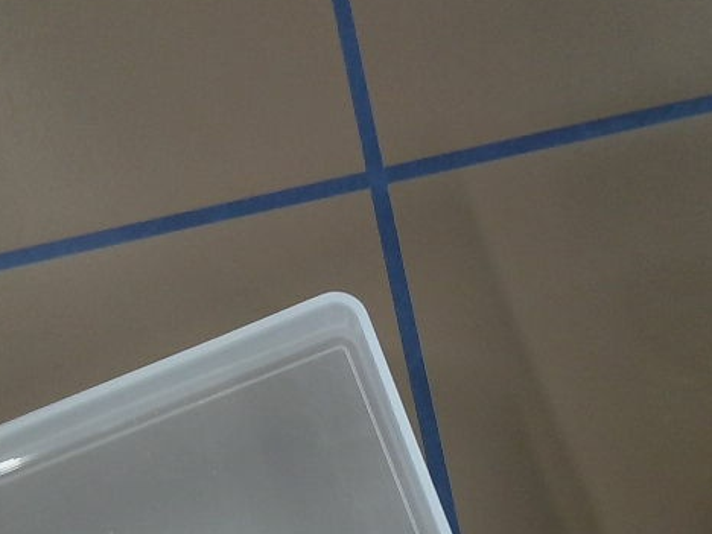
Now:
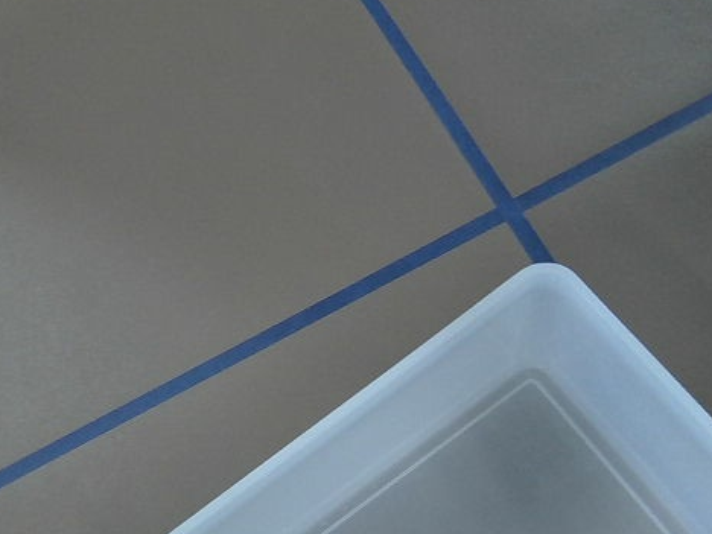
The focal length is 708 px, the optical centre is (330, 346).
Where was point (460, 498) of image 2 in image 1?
[254, 429]
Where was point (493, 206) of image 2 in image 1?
[364, 169]
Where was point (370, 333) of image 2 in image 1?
[219, 260]
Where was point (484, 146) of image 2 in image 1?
[376, 104]
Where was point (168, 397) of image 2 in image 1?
[18, 265]
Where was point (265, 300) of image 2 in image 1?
[130, 196]
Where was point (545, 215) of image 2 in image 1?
[404, 193]
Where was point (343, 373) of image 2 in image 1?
[185, 290]
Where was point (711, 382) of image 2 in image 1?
[486, 390]
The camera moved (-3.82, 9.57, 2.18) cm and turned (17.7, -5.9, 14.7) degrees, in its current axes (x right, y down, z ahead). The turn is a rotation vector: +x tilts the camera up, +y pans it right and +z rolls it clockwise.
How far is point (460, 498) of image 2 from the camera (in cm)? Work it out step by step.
Match in image 1: (254, 429)
Lens distortion: small
With the camera's turn undone = (254, 429) rotated by (-17.7, 5.9, -14.7) degrees = (379, 673)
Parallax in y = 673 − 498 = 175 px
Pixels from centre = 673 − 346 = 327 px
Depth = (focal length × move down − pixels from centre × move ahead) / parallax = (708 × 9.57 − 327 × 2.18) / 175 = (6775.56 − 712.86) / 175 = 6062.7 / 175 = 34.6 cm
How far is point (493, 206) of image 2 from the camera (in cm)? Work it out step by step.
Match in image 1: (364, 169)
Lens distortion: small
With the camera's turn undone = (364, 169) rotated by (-17.7, 5.9, -14.7) degrees = (418, 377)
Parallax in y = 377 − 206 = 171 px
Pixels from centre = 377 − 346 = 31 px
Depth = (focal length × move down − pixels from centre × move ahead) / parallax = (708 × 9.57 − 31 × 2.18) / 171 = (6775.56 − 67.58) / 171 = 6707.98 / 171 = 39.2 cm
